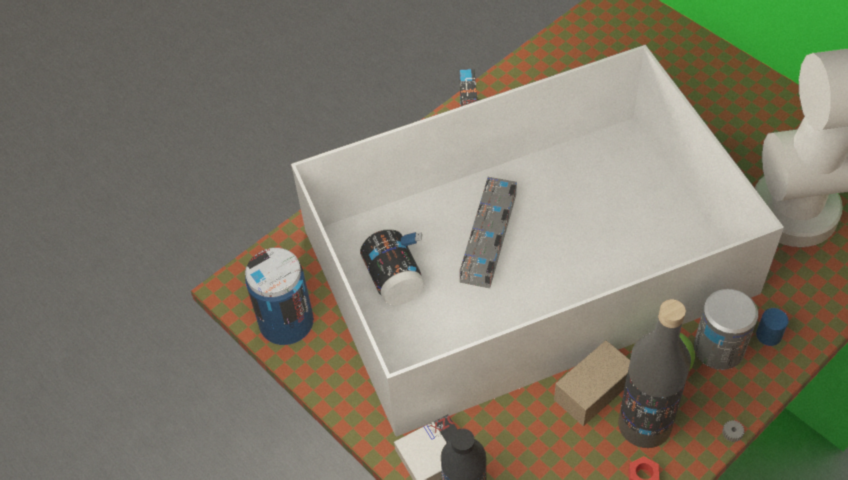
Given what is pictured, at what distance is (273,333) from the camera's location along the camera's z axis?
5.582 ft

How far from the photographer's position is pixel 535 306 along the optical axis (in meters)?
1.75

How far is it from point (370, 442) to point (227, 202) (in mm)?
1572

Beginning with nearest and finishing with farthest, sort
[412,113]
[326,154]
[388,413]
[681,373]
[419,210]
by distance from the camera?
[681,373] < [388,413] < [326,154] < [419,210] < [412,113]

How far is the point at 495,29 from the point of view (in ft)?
11.25

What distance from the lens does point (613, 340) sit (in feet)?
5.49

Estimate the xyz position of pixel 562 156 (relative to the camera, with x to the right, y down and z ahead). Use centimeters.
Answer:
(23.3, -14.0, 192.2)

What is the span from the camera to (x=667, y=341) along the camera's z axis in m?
1.42

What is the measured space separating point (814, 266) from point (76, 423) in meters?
1.75

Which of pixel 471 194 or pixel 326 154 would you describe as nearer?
pixel 326 154

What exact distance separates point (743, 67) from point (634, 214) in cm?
39.4

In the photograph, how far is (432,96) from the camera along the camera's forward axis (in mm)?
3280

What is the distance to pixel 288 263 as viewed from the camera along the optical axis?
5.386 ft

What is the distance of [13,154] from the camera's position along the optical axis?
3.22m

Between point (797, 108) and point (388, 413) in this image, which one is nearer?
point (388, 413)

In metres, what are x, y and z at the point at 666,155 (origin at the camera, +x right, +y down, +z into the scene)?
(0.401, -0.140, 1.890)

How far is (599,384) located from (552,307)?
17.6 centimetres

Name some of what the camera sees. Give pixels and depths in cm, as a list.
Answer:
- cylinder (772, 327): 165.7 cm
- box (425, 449): 159.1 cm
